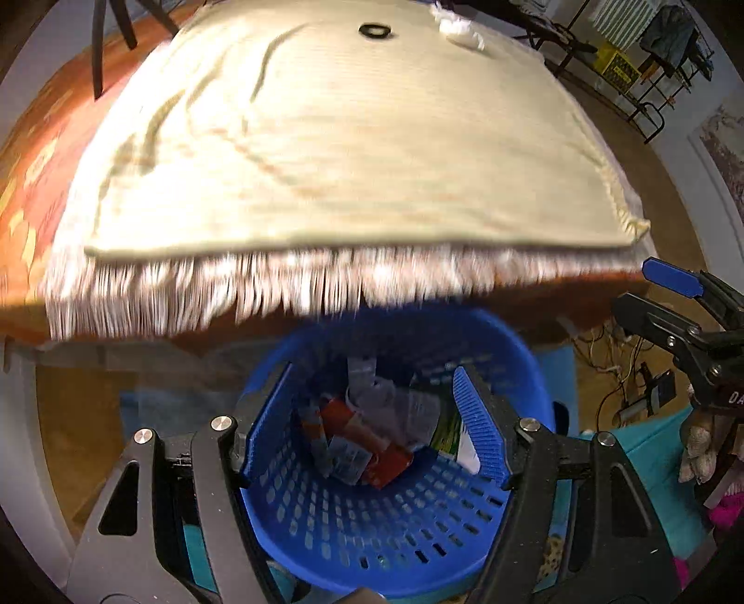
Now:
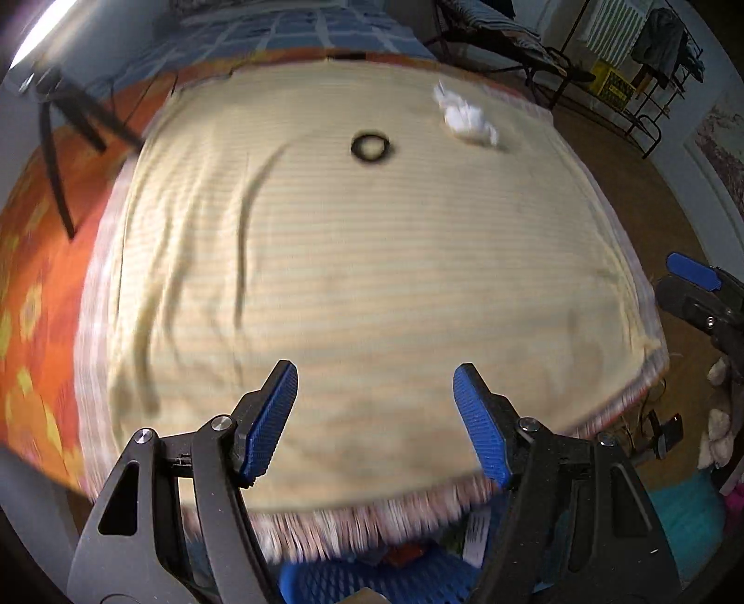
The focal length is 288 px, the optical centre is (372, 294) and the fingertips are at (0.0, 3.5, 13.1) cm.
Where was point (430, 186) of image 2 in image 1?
[422, 56]
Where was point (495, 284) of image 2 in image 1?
[478, 113]
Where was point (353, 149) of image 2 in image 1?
[360, 30]
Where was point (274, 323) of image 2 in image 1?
[284, 98]
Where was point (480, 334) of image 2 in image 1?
[464, 135]
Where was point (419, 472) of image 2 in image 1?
[412, 220]
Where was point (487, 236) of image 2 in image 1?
[471, 90]
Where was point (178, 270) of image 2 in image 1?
[208, 75]
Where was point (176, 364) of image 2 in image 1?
[187, 127]
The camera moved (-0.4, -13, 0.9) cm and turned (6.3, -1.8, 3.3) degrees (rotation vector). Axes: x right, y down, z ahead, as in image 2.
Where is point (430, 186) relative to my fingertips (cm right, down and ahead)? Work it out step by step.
In image 1: (422, 56)
Lens distortion: too large to triangulate
Estimated depth ≈ 23.4 cm
Right of the camera ≈ 5.0 cm
Down from the camera ≈ -9.4 cm
From the fingertips = (right, down, depth) − fingertips = (5.0, -9.4, 23.4) − (0.0, 3.5, 13.1) = (5.0, -12.9, 10.3) cm
Would the fingertips close on that exact spot? no
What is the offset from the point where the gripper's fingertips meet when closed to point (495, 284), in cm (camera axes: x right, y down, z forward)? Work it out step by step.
In image 1: (478, 113)
Lens distortion: too large to triangulate
Estimated depth ≈ 20.5 cm
Right of the camera ≈ 9.4 cm
Down from the camera ≈ -0.8 cm
From the fingertips = (right, down, depth) − fingertips = (9.4, -0.8, 20.5) − (0.0, 3.5, 13.1) = (9.4, -4.3, 7.4) cm
Would the fingertips close on that exact spot? no
